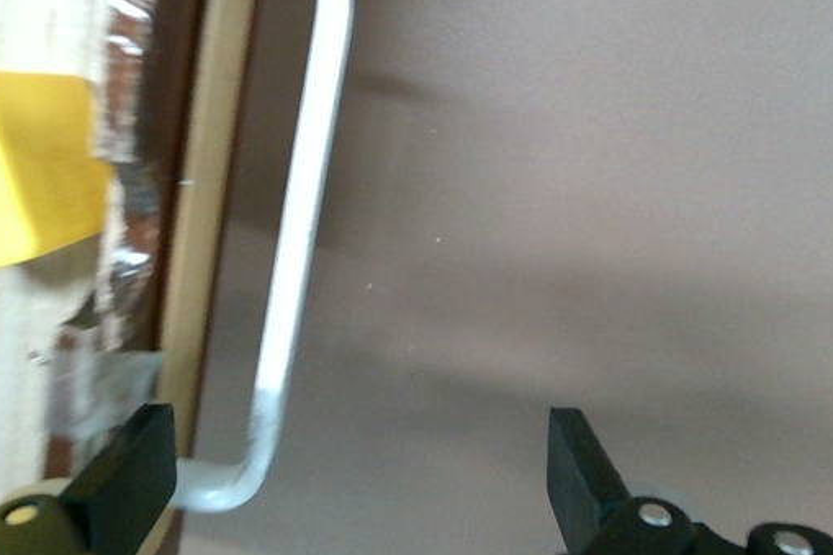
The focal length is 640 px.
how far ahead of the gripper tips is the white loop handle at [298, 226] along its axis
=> ~13 millimetres
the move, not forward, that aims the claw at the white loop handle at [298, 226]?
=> 18 millimetres to the left and 50 millimetres up
